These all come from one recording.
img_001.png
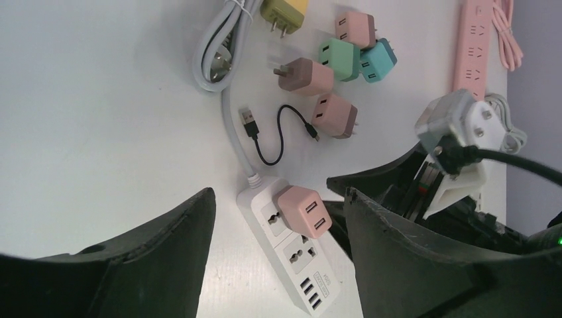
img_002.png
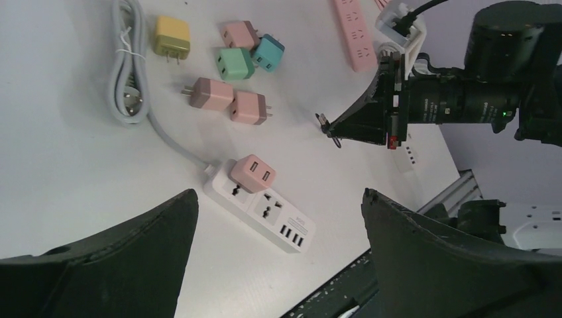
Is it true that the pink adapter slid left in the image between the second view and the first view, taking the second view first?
no
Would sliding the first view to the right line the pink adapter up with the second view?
no
